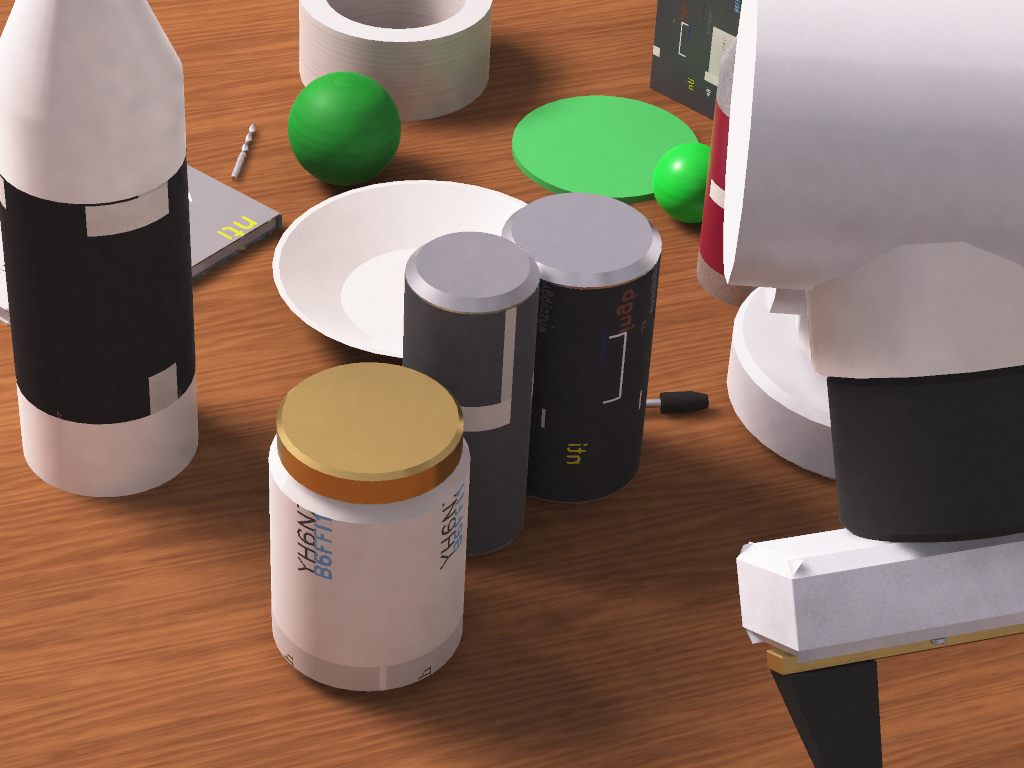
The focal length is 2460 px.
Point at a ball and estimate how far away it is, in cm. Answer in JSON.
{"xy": [344, 128], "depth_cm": 120.6}
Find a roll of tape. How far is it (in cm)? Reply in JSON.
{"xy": [402, 57], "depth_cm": 127.1}
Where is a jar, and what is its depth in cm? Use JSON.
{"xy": [368, 526], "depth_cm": 90.4}
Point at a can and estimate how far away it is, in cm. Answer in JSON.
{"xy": [480, 363], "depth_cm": 96.1}
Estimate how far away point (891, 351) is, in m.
0.72
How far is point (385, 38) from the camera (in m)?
1.27
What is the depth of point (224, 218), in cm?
120.1
